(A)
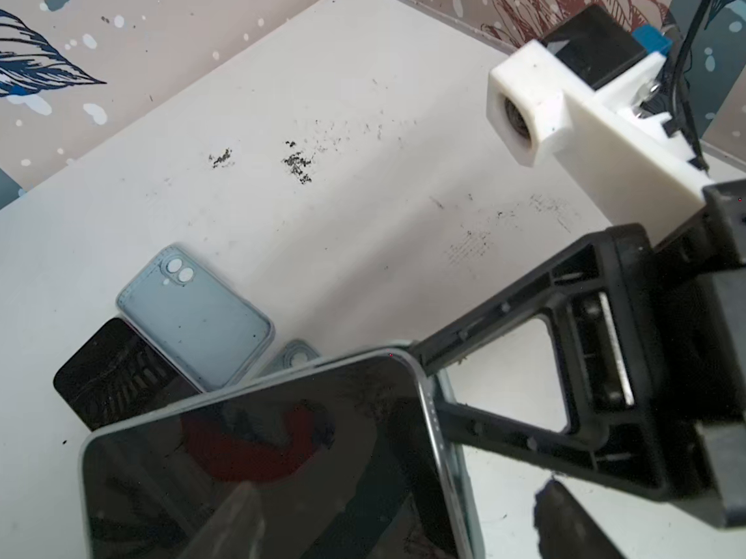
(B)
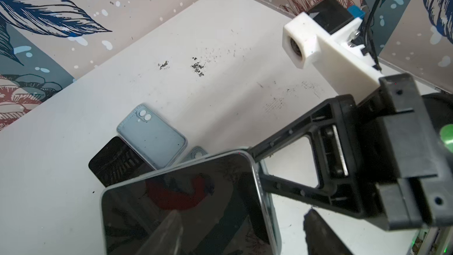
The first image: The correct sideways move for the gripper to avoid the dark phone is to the right.
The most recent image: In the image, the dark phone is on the left.
